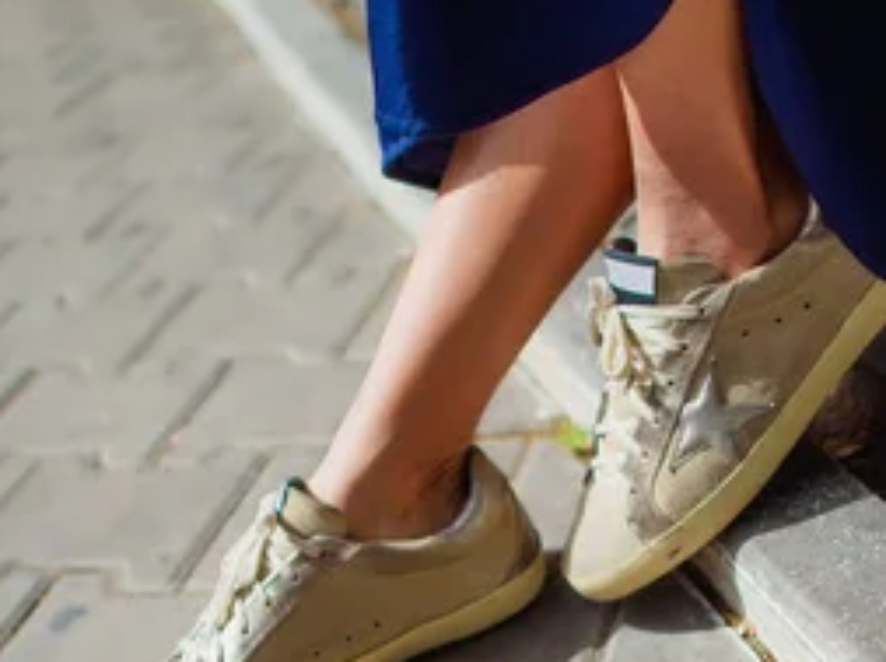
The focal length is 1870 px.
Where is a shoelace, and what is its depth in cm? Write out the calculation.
Pixel: (632, 362)
Endpoints: (611, 464), (646, 306)
Apparent size = √((646 - 611)² + (464 - 306)²) = 162 px
Real size ≈ 8.5 cm
Distance = focal length · real size / apparent size = 1870 · 8.5 / 162 = 98.1 cm
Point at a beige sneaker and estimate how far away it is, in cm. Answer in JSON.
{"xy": [320, 625], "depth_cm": 98.4}
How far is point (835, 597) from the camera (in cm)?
93.4
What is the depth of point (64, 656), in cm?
112.4
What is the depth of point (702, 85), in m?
0.941
